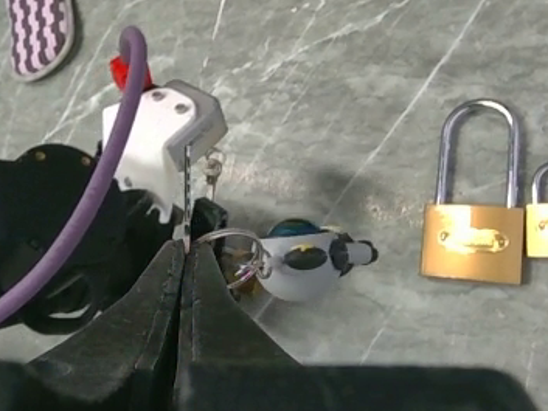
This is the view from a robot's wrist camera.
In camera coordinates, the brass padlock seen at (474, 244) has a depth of 36.0 centimeters.
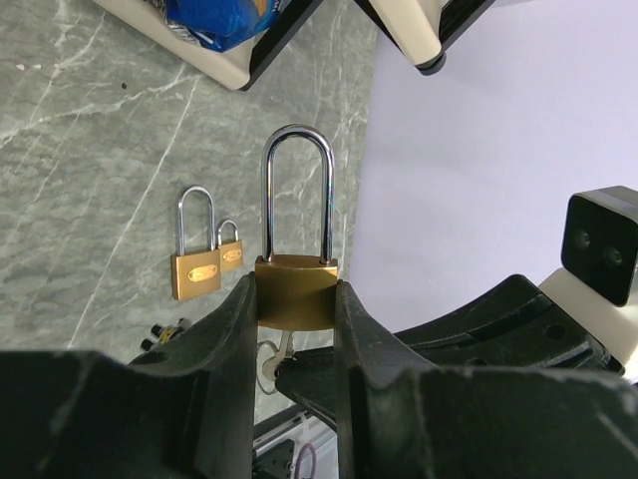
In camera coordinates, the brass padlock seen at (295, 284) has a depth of 13.7 centimeters.
